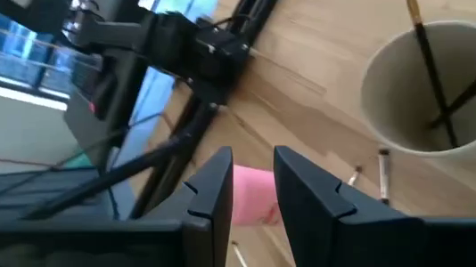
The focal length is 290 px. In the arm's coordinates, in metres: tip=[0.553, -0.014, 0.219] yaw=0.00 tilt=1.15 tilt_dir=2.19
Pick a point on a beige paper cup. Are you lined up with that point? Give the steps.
Beige paper cup: at (403, 116)
Going straight down, the gripper lands at: (461, 207)
Gap right in the picture ≈ 0.005 m, ignoring height (the point only appears left of the landing spot because of the viewpoint)
Gap up in the picture ≈ 0.057 m
Picture right, in the arm's axes = (cos(yaw), sin(yaw)) = (cos(0.00), sin(0.00)) = (1.000, 0.000)
Picture up, in the arm's axes = (-sin(yaw), cos(yaw)) = (0.000, 1.000)
Move = gap right × picture right + gap up × picture up = 0.005 × (1.000, 0.000) + 0.057 × (0.000, 1.000) = (0.005, 0.057) m
New position = tip + move = (0.553, -0.014) + (0.005, 0.057) = (0.558, 0.043) m
Distance to move = √(0.005² + 0.057²) = 0.057 m
Lined up (within 0.02 m)? 0.057 ≥ 0.02, so no
